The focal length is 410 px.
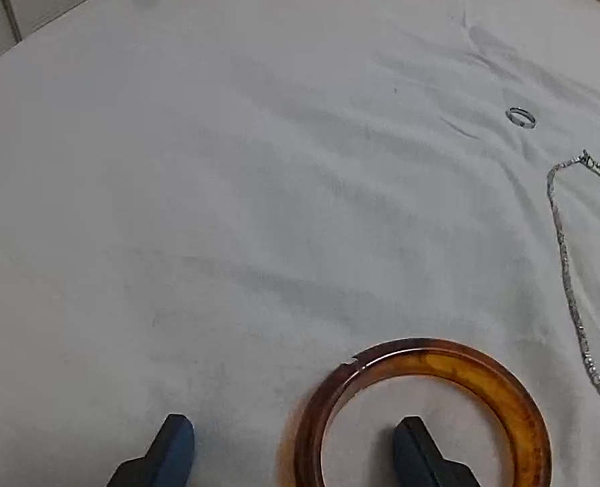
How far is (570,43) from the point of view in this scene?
38.2 centimetres

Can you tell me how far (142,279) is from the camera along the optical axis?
14.3 centimetres

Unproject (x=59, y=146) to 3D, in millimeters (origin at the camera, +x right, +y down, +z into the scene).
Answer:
(-138, -63, 209)

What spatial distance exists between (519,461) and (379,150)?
14.6cm

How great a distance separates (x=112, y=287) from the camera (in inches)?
5.54

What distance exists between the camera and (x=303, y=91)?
0.234 metres

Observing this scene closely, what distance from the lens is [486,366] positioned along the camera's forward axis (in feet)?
0.374

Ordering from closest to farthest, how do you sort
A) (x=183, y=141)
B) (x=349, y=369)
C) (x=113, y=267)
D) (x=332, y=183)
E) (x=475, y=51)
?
(x=349, y=369) < (x=113, y=267) < (x=332, y=183) < (x=183, y=141) < (x=475, y=51)

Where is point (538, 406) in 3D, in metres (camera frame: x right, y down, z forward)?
(0.078, 0.049, 0.110)

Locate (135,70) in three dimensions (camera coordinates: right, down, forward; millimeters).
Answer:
(-119, -133, 272)

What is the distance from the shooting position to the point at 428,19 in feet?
1.157

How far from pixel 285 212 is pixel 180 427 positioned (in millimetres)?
93

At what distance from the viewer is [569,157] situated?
0.205 metres

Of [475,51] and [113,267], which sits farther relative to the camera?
[475,51]

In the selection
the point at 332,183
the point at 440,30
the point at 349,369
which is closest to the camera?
the point at 349,369

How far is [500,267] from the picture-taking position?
0.484ft

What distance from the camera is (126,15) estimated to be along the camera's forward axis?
396 mm

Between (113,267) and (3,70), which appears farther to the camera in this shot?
(3,70)

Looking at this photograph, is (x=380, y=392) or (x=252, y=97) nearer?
(x=380, y=392)

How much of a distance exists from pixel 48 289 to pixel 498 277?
0.174m

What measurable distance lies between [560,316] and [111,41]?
40.1 cm

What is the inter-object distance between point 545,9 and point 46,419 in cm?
76.5

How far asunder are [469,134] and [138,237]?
17.4 centimetres
